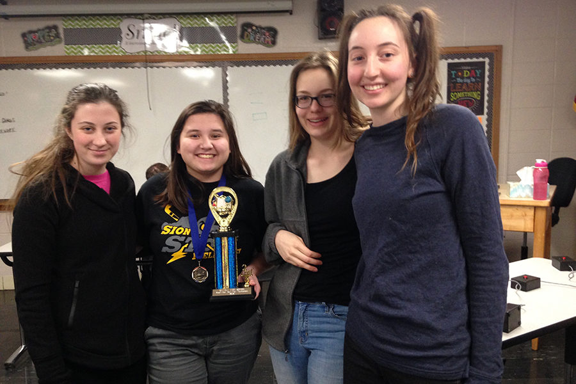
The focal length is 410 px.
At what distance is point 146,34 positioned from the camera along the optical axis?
428cm

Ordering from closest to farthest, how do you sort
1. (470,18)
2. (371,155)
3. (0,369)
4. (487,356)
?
(487,356), (371,155), (0,369), (470,18)

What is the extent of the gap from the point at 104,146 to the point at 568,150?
4.86 meters

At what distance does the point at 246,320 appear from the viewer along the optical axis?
1.52m

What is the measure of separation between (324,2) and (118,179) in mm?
3471

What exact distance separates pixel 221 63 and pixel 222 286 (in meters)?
3.44

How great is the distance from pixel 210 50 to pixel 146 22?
701 mm

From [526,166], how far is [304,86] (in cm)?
411

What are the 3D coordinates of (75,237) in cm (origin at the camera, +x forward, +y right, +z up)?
(130, -67, -14)

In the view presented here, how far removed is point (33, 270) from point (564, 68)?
16.9ft

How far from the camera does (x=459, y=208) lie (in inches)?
37.4

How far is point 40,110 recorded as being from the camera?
439 centimetres

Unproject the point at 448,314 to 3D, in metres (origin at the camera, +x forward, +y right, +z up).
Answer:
(0.98, 0.38, -0.29)

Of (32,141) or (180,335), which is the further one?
(32,141)

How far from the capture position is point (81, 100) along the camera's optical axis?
1367 millimetres

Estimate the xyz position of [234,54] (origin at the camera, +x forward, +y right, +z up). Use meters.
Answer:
(4.38, -0.57, 1.47)

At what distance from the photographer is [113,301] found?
136 cm

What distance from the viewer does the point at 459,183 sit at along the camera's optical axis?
0.94 metres

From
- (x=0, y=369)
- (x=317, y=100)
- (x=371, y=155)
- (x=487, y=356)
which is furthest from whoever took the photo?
(x=0, y=369)

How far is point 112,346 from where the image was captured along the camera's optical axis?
136 cm

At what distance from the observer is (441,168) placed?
98cm

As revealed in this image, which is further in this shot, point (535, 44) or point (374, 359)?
point (535, 44)

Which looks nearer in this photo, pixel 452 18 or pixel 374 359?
pixel 374 359
